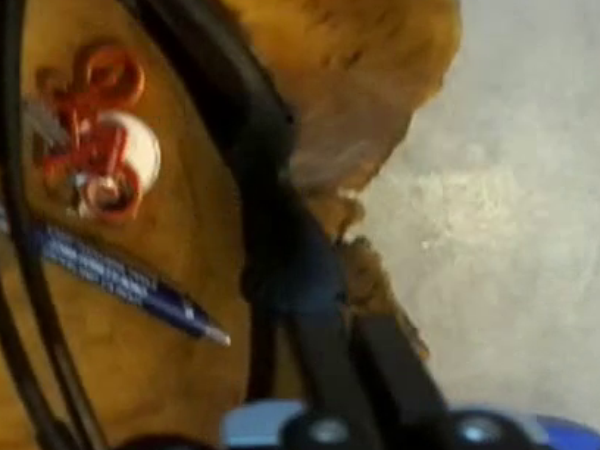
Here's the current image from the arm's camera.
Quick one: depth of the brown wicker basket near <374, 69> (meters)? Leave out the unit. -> Not found
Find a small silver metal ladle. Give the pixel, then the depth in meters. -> Can't see any small silver metal ladle
how far is point <206, 287> from point <338, 184> in real life
(Unit: meters) Leave out the unit. -> 0.067
What is the distance between the camera and the pen near <106, 274> (meters)? Leave out the unit. -> 0.372
